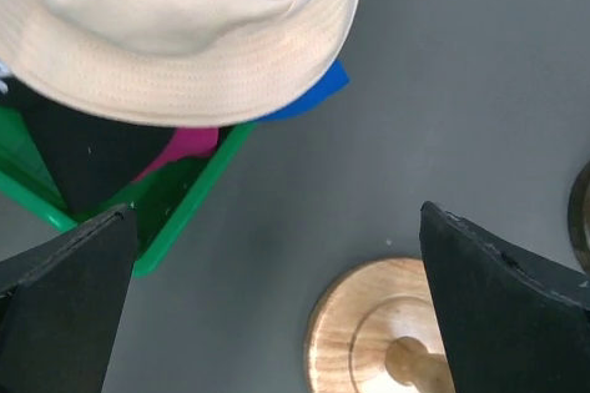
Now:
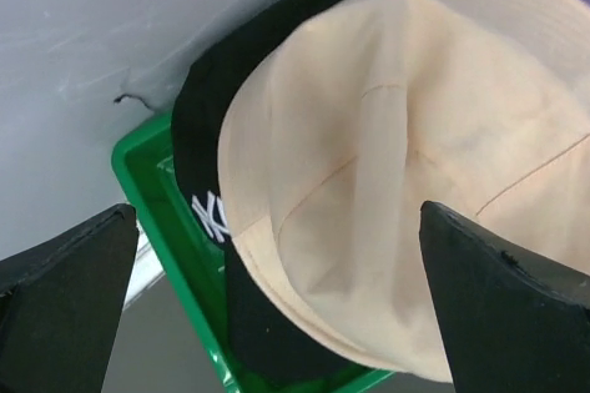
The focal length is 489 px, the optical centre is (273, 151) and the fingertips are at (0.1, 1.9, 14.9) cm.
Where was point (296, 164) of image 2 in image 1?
out of view
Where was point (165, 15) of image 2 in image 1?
out of view
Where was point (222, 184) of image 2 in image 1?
out of view
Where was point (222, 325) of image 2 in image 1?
[54, 191]
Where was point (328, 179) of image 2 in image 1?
out of view
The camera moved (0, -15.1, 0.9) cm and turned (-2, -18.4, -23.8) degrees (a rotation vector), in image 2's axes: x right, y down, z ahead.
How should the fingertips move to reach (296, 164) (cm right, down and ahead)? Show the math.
Match in image 1: out of view, so can't triangulate
Depth by eye ≈ 23.2 cm
Right of the camera = (x - centre x) · depth / focal length = (296 - 273) · 23.2 / 489 = 1.1 cm
Down from the camera = (y - centre y) · depth / focal length = (164 - 151) · 23.2 / 489 = 0.6 cm
From the fingertips = (right, down, depth) - fingertips = (1.1, 0.6, 23.2) - (0.1, 1.9, 14.9) = (1.0, -1.3, 8.3) cm
Between the fingers? no
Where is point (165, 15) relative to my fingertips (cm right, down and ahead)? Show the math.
Match in image 1: out of view, so can't triangulate
Depth by eye ≈ 28.9 cm
Right of the camera = (x - centre x) · depth / focal length = (165 - 273) · 28.9 / 489 = -6.4 cm
Down from the camera = (y - centre y) · depth / focal length = (15 - 151) · 28.9 / 489 = -8.0 cm
From the fingertips = (right, down, depth) - fingertips = (-6.4, -8.0, 28.9) - (0.1, 1.9, 14.9) = (-6.5, -9.9, 14.0) cm
Between the fingers? no
